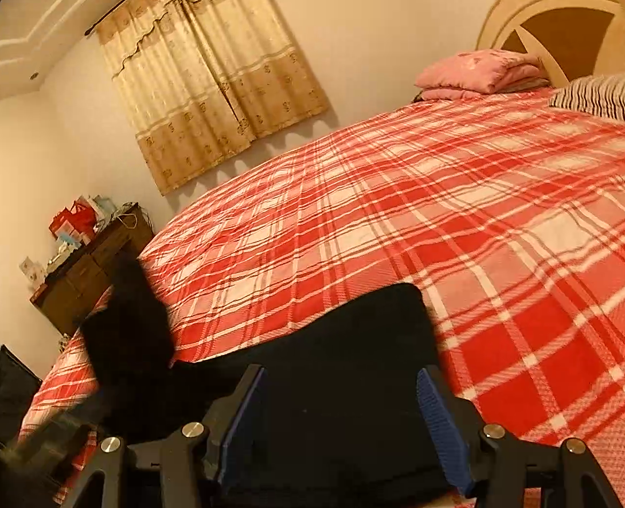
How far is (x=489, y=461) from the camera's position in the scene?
0.053 metres

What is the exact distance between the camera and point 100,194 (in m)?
2.298

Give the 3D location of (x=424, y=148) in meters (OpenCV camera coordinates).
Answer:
(0.226, -0.226, 0.565)

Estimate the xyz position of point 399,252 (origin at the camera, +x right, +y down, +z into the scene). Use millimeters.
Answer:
(85, -3, 285)

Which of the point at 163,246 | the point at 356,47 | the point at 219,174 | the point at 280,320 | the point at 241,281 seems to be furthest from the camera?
the point at 219,174

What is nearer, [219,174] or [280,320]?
[280,320]

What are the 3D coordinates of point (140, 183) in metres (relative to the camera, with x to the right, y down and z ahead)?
(-1.520, -0.659, 2.292)

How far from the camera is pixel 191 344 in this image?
0.322 metres

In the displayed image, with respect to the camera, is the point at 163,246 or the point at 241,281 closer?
the point at 241,281

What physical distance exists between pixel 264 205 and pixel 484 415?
0.626 metres

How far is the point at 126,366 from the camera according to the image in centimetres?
14.6

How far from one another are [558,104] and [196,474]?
93.7 cm

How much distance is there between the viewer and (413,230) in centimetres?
31.0

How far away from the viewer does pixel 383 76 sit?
1918 mm

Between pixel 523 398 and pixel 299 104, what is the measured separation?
7.385ft

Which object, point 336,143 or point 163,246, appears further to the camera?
point 336,143

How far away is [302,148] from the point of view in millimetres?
1330

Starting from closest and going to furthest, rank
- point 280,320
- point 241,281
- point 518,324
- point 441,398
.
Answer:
point 441,398, point 518,324, point 280,320, point 241,281

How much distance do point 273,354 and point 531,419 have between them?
0.611 feet

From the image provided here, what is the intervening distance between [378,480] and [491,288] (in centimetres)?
14.3

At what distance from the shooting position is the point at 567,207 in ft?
0.663

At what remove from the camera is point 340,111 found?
2085 mm

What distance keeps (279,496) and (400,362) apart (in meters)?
0.107
